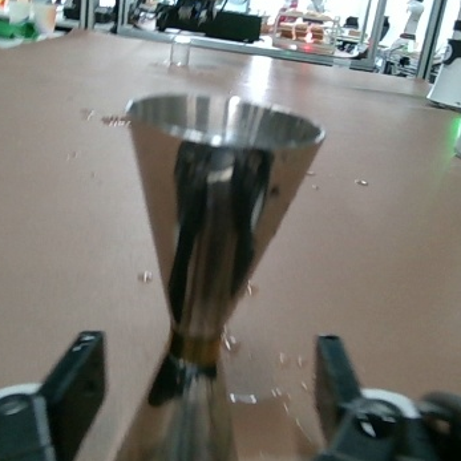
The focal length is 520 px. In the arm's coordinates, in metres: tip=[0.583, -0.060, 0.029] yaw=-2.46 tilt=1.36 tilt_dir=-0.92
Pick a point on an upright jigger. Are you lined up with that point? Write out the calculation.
Upright jigger: pixel (218, 250)
Going straight down, the gripper lands at: (200, 447)
Error right in the image: about -0.001 m
Error up in the image: about -0.029 m, after correcting for the viewing angle (in raw pixels, the point is above the landing spot)
Image right, in the arm's axes = (cos(yaw), sin(yaw)) = (cos(-2.46), sin(-2.46)) = (-0.777, -0.630)
Image up, in the arm's axes = (-sin(yaw), cos(yaw)) = (0.630, -0.777)
Move = error right * image right + error up * image up = -0.001 * (-0.777, -0.630) + (-0.029) * (0.630, -0.777) = (-0.017, 0.023) m
New position = tip + move = (0.583, -0.060) + (-0.017, 0.023) = (0.566, -0.037) m
Length of the move = sqrt((-0.017)^2 + 0.023^2) = 0.029 m
Lined up (within 0.02 m)? 0.029 >= 0.02, so no
